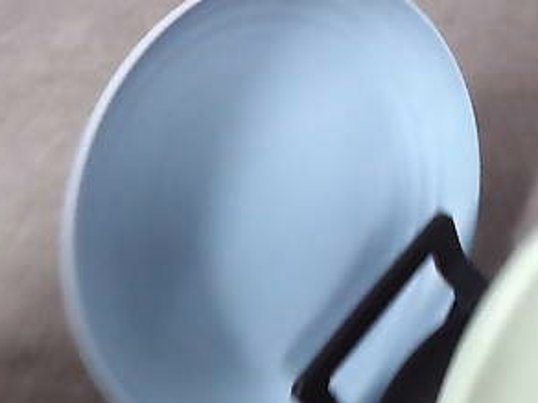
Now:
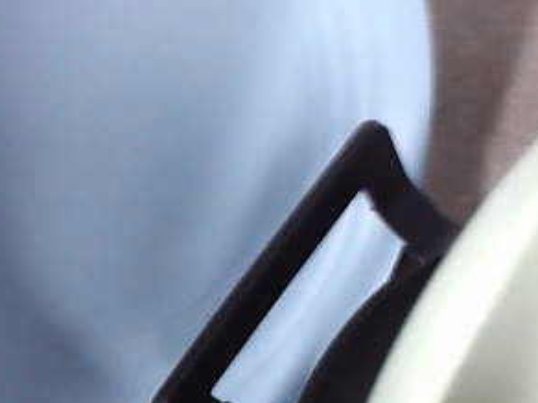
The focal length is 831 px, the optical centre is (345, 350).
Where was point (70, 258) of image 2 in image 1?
[242, 289]
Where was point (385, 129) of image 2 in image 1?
[448, 219]
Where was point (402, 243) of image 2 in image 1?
[453, 294]
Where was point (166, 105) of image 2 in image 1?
[309, 195]
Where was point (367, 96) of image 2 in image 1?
[437, 194]
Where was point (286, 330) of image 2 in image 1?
[372, 350]
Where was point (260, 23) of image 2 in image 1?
[371, 145]
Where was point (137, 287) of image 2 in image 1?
[278, 313]
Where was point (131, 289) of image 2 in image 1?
[275, 313]
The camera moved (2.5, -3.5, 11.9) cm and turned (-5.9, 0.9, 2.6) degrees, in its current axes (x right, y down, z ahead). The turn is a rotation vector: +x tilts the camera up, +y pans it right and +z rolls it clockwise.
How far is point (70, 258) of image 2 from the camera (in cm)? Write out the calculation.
Same point in image 1: (242, 289)
Lens distortion: small
With the camera's turn undone = (242, 289) rotated by (5.9, -0.9, -2.6) degrees = (223, 207)
Disparity in x = 223 - 70 = 153 px
Pixels from centre = 223 - 345 = -122 px
Depth = (focal length * move right - pixels from centre * move ahead) / disparity = (831 * 2.5 - (-122) * 11.9) / 153 = (2077.5 - (-1451.8)) / 153 = 3529.3 / 153 = 23.1 cm
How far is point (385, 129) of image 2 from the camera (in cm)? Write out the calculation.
Same point in image 1: (448, 219)
Lens distortion: small
With the camera's turn undone = (448, 219) rotated by (5.9, -0.9, -2.6) degrees = (429, 125)
Disparity in x = 429 - 385 = 44 px
Pixels from centre = 429 - 345 = 84 px
Depth = (focal length * move right - pixels from centre * move ahead) / disparity = (831 * 2.5 - 84 * 11.9) / 44 = (2077.5 - 999.6) / 44 = 1077.9 / 44 = 24.5 cm
